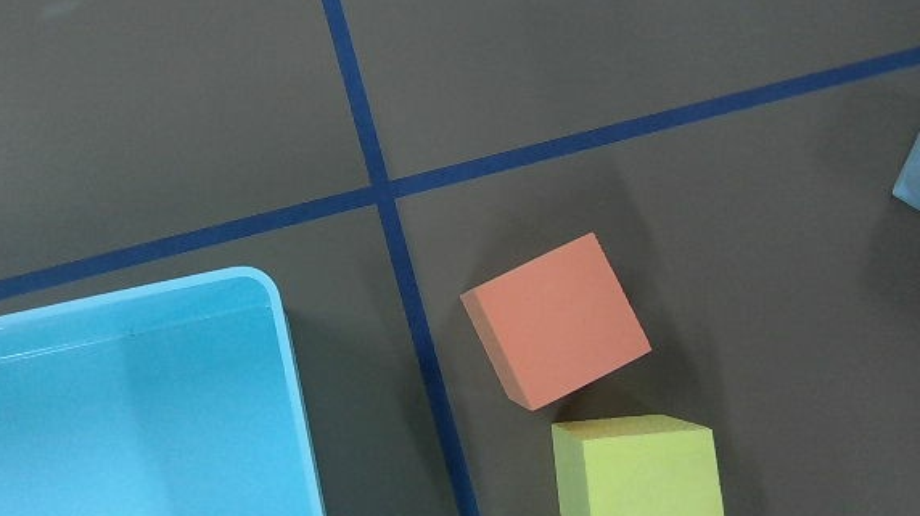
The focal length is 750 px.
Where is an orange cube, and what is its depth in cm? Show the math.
Location: (557, 325)
Edge pixels: (527, 264), (584, 382)
Size in pixels = sqrt((584 - 527)^2 + (382 - 264)^2) = 131 px
Physical size ≈ 5.9 cm
Distance from the camera = focal length * physical size / size in pixels = 750 * 5.9 / 131 = 33.8 cm
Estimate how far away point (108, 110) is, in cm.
40.0
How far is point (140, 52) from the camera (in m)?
0.404
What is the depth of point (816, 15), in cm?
42.7
